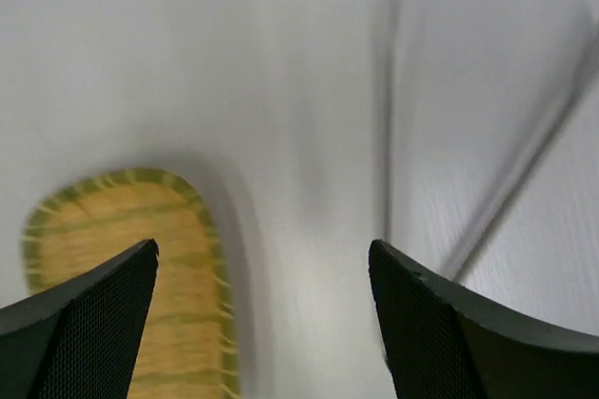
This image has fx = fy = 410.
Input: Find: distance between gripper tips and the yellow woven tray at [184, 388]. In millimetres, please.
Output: approximately 237 mm
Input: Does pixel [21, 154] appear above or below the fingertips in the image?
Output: above
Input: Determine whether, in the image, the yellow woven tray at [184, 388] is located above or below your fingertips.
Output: below
